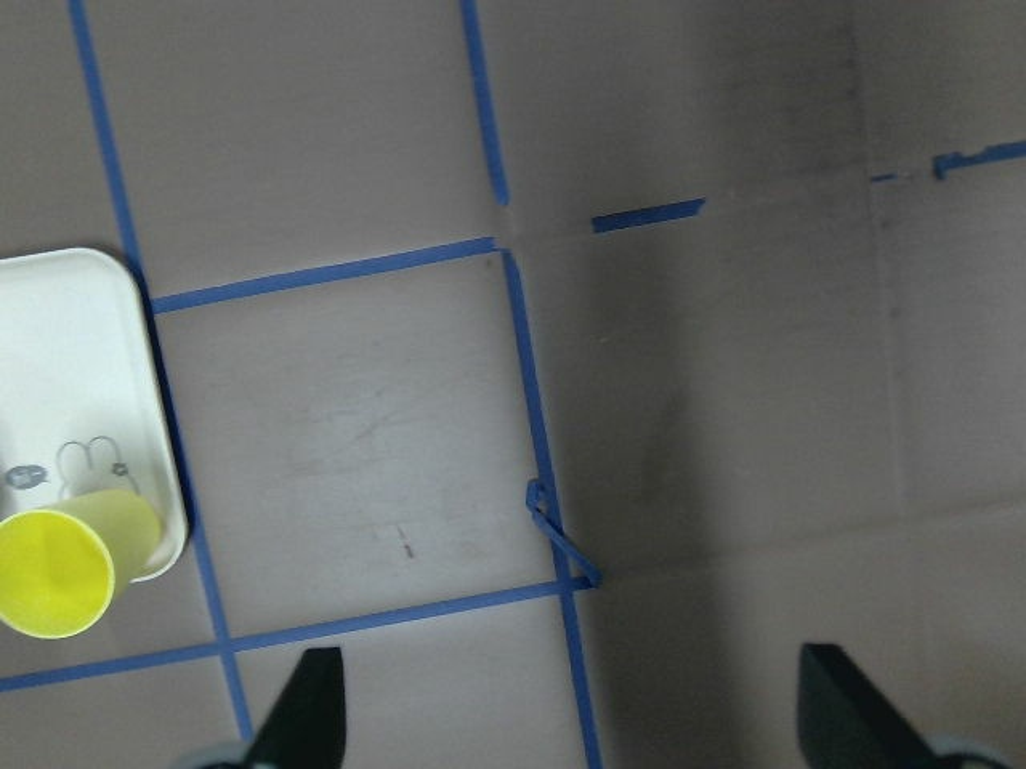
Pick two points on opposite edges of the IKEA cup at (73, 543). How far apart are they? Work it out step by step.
Real size ~ 7.7 cm
Opposite edges: (63, 500), (93, 623)
Size in pixels = sqrt((93 - 63)**2 + (623 - 500)**2) = 127 px
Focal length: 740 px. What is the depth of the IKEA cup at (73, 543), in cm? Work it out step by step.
Distance = focal length * real size / size in pixels = 740 * 7.7 / 127 = 44.9 cm
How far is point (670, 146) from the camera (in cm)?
47.3
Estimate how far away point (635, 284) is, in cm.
48.4
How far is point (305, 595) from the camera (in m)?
0.505
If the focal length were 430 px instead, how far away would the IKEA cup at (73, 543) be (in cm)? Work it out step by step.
Distance = focal length * real size / size in pixels = 430 * 7.7 / 127 = 26.1 cm
